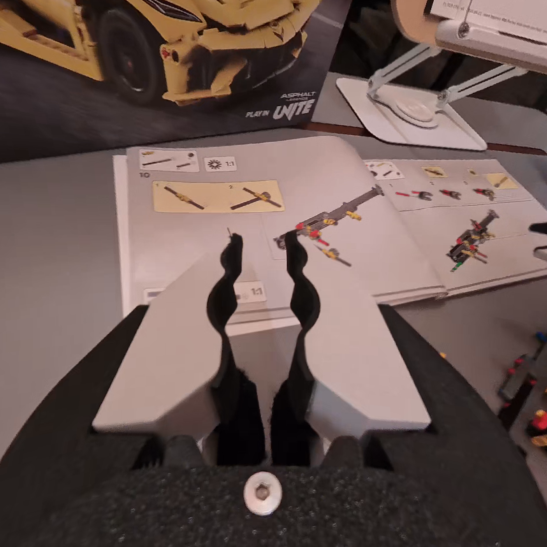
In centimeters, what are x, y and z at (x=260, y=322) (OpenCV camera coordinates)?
(-1.0, 3.5, 22.7)

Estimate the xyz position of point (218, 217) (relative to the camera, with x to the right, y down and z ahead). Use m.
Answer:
(-0.049, -0.050, 0.272)

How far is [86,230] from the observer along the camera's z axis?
0.23m

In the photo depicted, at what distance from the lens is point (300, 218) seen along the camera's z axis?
0.29m

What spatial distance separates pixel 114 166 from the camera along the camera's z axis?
275 mm

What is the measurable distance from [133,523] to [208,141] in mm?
337

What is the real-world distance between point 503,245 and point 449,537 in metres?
0.40

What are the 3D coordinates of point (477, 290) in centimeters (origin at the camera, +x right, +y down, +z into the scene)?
(19.4, 1.5, 30.2)

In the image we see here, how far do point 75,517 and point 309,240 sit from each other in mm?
252

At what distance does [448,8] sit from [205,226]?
1.058ft

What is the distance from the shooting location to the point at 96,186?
25.8cm

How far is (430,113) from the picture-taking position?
0.50m

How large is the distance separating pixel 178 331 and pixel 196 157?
0.865ft

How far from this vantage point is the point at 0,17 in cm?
18.5

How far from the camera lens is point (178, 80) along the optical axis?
0.885ft

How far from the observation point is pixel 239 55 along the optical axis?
284 millimetres

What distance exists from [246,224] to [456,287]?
20.4cm

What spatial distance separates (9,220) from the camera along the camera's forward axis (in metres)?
0.22
